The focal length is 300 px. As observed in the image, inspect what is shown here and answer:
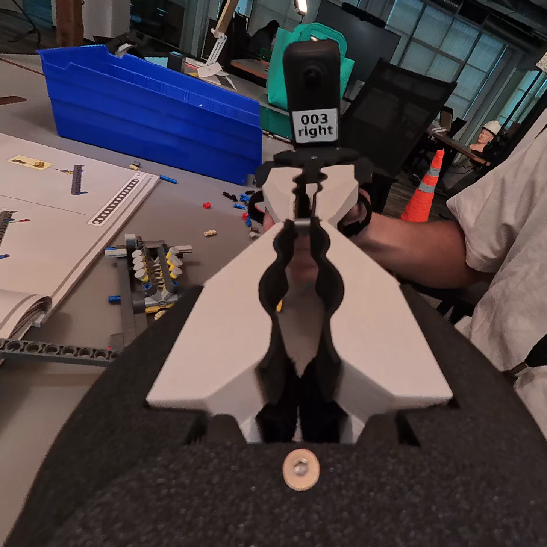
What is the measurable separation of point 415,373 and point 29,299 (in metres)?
0.234

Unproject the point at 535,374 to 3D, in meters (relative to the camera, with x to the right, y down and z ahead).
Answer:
(0.219, 0.084, 0.233)

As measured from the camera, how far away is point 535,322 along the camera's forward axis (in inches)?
9.55

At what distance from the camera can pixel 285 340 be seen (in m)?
0.277

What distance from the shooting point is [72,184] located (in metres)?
0.367

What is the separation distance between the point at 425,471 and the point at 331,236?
84mm

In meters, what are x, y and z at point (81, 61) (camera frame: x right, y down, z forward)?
(-0.286, -0.324, 0.480)

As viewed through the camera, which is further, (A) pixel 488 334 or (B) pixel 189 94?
(B) pixel 189 94

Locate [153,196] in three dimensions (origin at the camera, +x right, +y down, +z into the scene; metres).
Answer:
(-0.149, -0.100, 0.402)

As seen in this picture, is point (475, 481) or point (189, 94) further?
point (189, 94)

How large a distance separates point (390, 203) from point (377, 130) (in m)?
2.021

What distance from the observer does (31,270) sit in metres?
0.257

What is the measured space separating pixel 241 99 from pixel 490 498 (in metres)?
0.674

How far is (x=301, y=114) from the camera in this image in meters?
0.254

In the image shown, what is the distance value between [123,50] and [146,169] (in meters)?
0.455

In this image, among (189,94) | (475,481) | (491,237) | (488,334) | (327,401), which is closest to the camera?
(475,481)

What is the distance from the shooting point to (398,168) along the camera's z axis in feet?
3.633

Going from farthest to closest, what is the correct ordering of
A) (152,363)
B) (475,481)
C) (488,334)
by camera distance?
1. (488,334)
2. (152,363)
3. (475,481)

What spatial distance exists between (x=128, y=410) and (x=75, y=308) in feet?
0.701

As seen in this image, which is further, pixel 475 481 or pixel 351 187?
pixel 351 187

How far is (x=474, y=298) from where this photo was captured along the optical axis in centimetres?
45.5

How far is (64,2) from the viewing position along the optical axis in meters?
3.290

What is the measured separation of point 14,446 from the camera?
0.575ft
